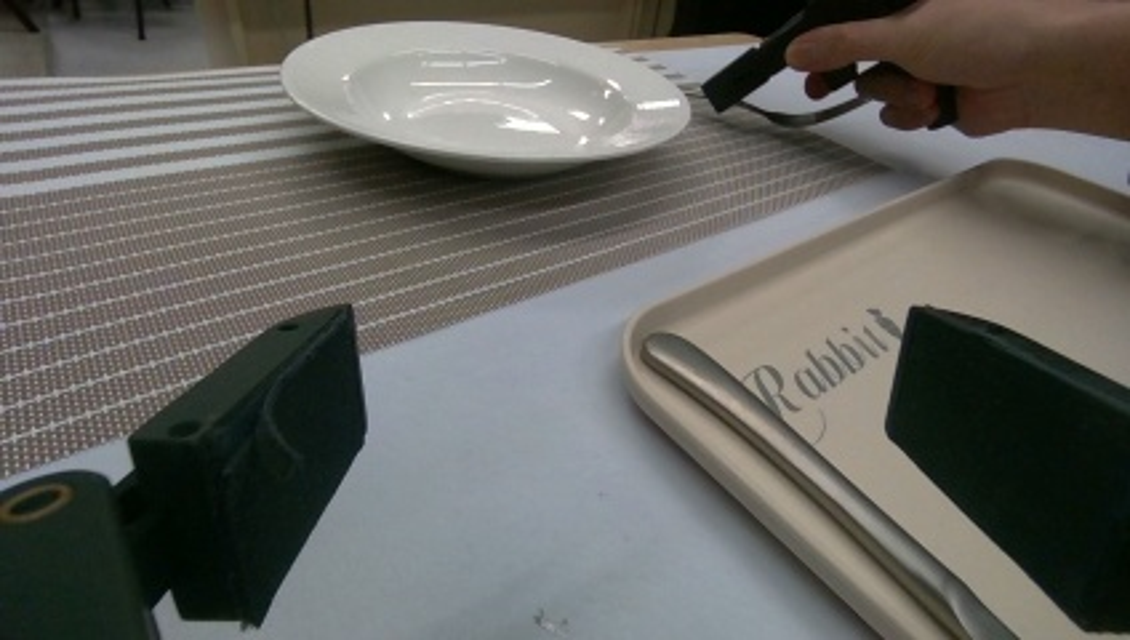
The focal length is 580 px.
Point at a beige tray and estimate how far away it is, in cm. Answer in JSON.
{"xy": [998, 246], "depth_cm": 30.3}
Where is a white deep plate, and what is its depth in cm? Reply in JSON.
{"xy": [499, 100], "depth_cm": 35.9}
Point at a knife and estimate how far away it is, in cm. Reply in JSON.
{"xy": [672, 356], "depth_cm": 19.3}
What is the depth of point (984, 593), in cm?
14.7
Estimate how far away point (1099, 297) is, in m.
0.275
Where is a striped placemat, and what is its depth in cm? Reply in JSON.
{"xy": [206, 217], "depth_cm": 23.6}
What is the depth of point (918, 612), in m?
0.137
